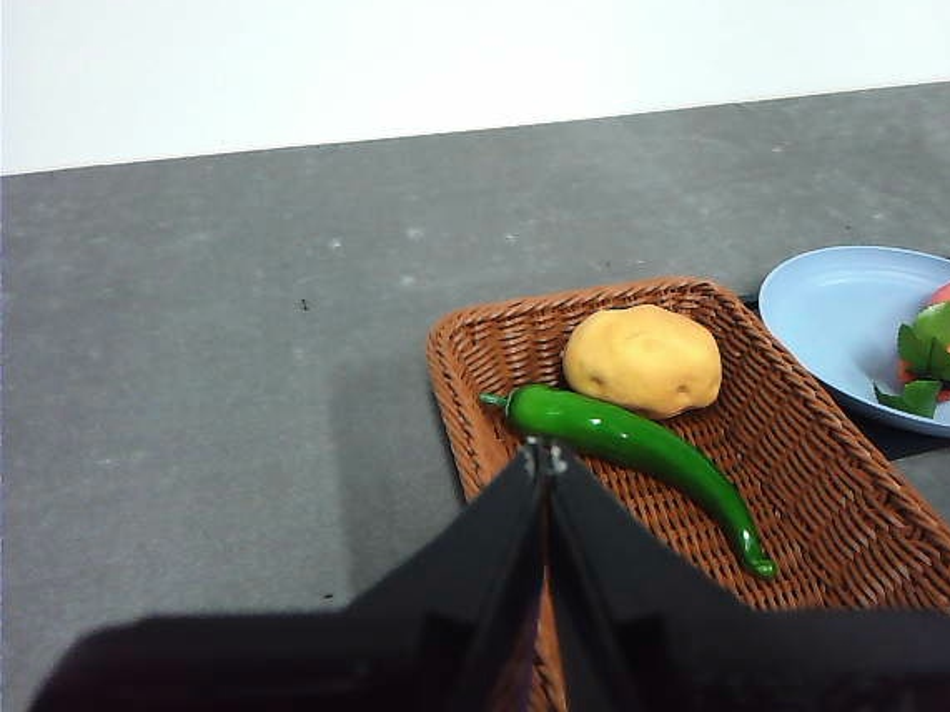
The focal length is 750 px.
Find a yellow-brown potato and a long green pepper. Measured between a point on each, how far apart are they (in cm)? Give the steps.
Yellow-brown potato: pixel (644, 358), depth ≈ 40.6 cm
Long green pepper: pixel (596, 428), depth ≈ 40.1 cm
Gap across the image ≈ 4.5 cm
Depth gap = 40.6 − 40.1 = 0.5 cm
Straight-line distance = √(gap across the image² + depth gap²) = √(4.5² + 0.5²) = 4.5 cm
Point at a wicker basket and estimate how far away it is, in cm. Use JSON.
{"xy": [852, 536], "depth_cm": 35.5}
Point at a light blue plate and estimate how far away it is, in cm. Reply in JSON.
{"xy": [837, 303], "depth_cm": 55.6}
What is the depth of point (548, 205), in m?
0.68
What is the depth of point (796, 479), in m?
0.39
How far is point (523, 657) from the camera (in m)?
0.10
